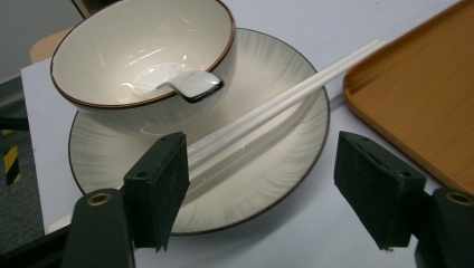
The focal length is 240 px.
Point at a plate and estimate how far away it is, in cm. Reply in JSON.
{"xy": [250, 175], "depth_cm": 16.2}
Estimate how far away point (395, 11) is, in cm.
25.9
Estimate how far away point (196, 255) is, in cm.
14.5
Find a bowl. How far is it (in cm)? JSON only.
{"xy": [147, 40], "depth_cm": 18.6}
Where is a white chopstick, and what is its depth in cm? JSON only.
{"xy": [211, 144], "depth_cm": 15.8}
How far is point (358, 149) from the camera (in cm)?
8.3
